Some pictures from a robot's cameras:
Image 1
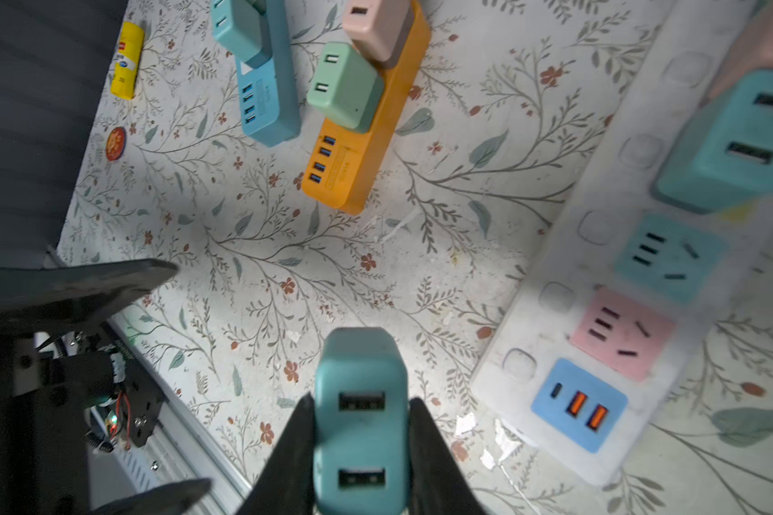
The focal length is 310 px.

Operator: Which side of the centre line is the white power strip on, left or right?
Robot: right
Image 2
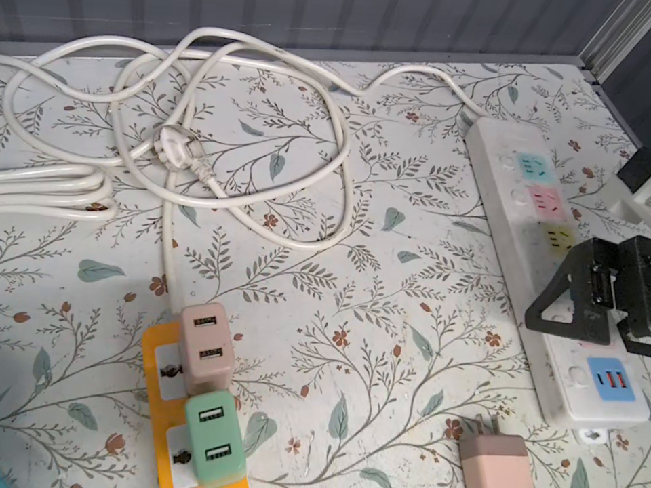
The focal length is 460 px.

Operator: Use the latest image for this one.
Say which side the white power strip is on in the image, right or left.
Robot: right
